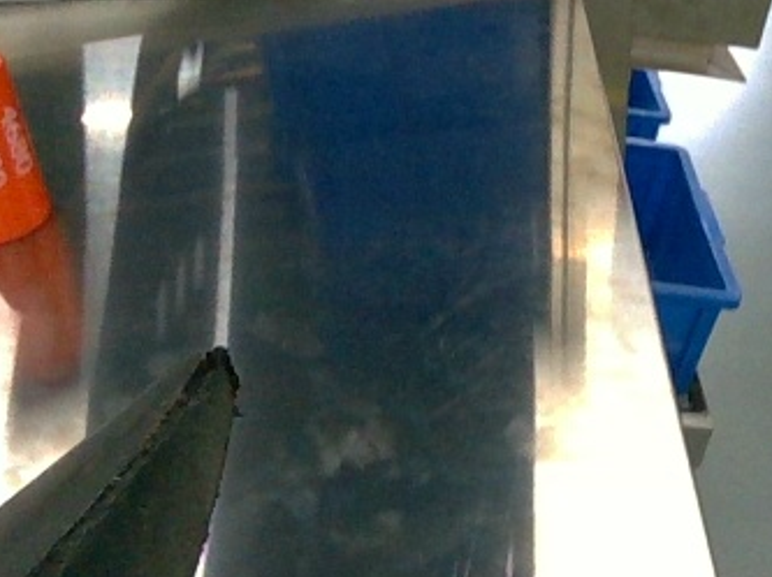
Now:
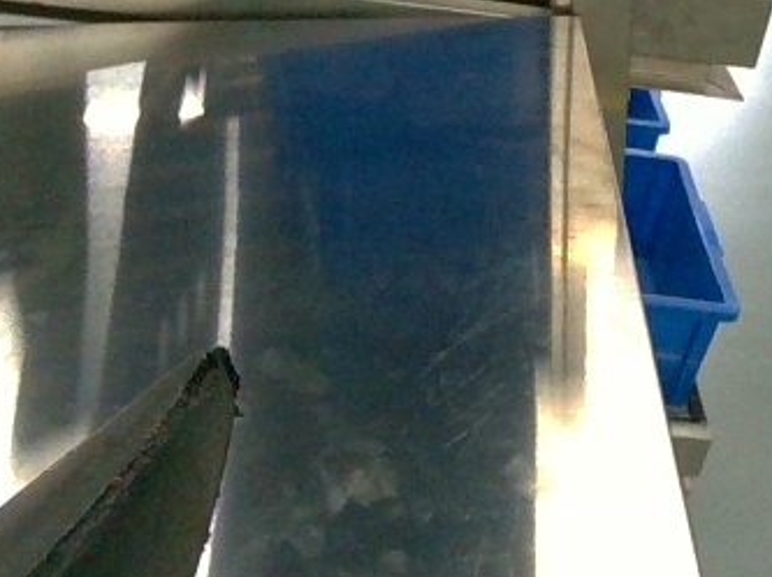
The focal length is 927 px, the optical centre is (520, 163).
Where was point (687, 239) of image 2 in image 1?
[688, 227]
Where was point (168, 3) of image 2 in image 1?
out of view
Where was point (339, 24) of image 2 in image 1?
[337, 0]
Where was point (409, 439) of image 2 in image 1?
[405, 402]
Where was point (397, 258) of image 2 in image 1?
[395, 225]
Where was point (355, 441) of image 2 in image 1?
[351, 404]
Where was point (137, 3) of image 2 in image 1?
out of view
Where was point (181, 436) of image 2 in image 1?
on the gripper
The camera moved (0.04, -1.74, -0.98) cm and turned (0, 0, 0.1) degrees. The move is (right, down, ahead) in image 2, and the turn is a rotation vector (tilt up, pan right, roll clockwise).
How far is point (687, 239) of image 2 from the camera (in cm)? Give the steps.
In image 1: (688, 227)
Lens distortion: small
Corrected for the turn = (688, 227) rotated by (0, 0, -0.1) degrees = (688, 227)
Shift in y = 227 - 239 = -12 px
Pixels from centre = 227 - 163 = 64 px
Depth = (focal length * move down - pixels from centre * move ahead) / shift = (927 * (-1.74) - 64 * (-0.98)) / (-12) = (-1612.98 - (-62.72)) / (-12) = -1550.26 / (-12) = 129.2 cm
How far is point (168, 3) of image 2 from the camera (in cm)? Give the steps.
In image 1: out of view, so can't triangulate
Depth by eye ~ 75.5 cm
